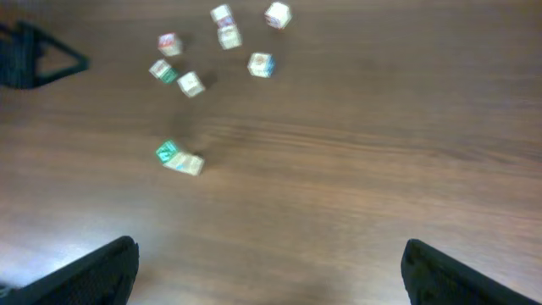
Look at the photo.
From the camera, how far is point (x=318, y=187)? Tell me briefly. 0.438 m.
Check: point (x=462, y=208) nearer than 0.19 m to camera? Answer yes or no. no
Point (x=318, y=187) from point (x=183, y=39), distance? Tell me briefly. Roughly 0.428 m.
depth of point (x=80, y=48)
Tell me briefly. Estimated at 0.656 m.
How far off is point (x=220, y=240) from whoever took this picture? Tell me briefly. 0.449 m, roughly.
